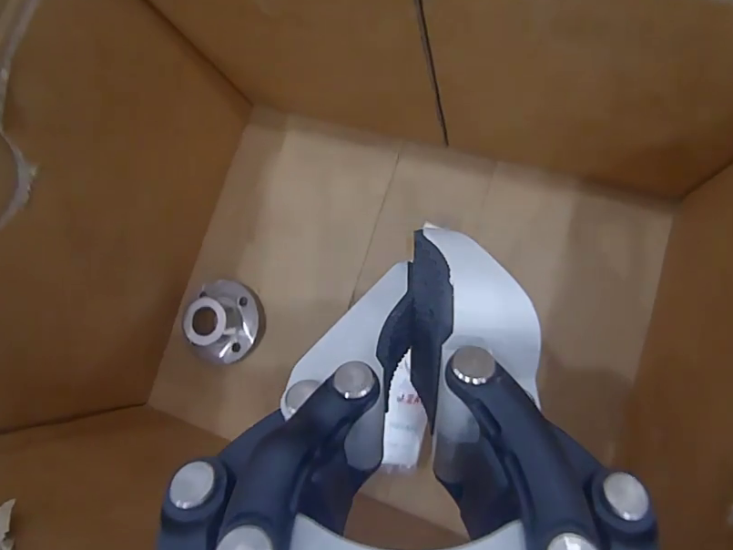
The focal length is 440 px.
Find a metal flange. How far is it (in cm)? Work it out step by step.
Location: (220, 321)
Endpoints: (198, 295), (253, 347)
Size in pixels = √((253 − 198)² + (347 − 295)²) = 76 px
Physical size ≈ 4.8 cm
Depth = focal length × physical size / size in pixels = 440 × 4.8 / 76 = 27.8 cm
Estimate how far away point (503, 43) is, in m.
0.17
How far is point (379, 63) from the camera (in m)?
0.21
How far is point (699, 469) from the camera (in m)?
0.16
